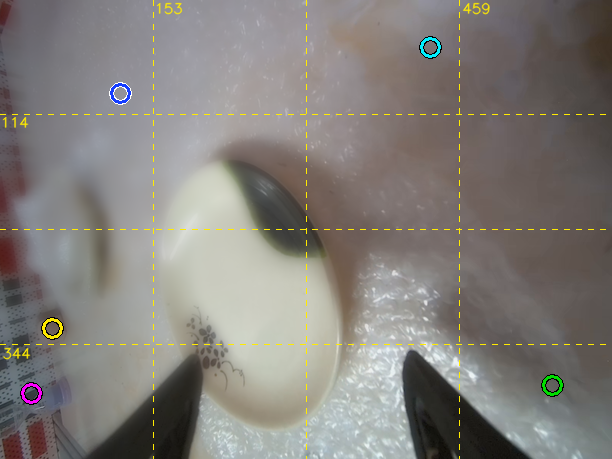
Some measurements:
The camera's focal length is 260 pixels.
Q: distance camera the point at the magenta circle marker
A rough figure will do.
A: ~528 millimeters
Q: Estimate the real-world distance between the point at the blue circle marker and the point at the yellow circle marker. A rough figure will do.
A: ~408 millimeters
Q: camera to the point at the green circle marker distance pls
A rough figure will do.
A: ~97 millimeters
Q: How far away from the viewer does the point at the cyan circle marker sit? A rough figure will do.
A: ~105 millimeters
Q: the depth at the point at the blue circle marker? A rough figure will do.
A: ~234 millimeters
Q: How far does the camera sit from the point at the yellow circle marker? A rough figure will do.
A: ~412 millimeters
